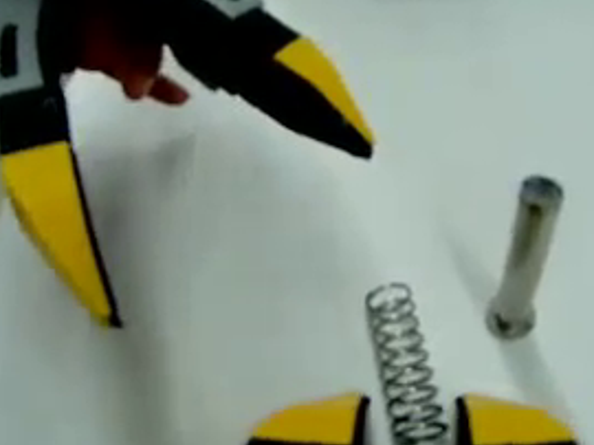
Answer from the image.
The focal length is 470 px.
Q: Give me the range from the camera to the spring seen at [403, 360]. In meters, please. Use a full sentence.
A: From the viewpoint of this photo, the spring seen at [403, 360] is 0.138 meters away.
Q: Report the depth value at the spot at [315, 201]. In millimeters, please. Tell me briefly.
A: The spot at [315, 201] sits 201 millimeters from the camera.
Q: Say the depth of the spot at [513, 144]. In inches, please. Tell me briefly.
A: The spot at [513, 144] is at a depth of 8.1 inches.
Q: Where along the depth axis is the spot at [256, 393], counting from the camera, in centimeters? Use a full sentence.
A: Measured from the camera, the spot at [256, 393] is 14.0 centimeters away.
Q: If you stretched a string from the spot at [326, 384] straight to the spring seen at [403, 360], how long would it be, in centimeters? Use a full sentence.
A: A straight line from the spot at [326, 384] to the spring seen at [403, 360] would be 2.5 centimeters long.
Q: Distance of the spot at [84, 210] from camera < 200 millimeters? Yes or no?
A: yes
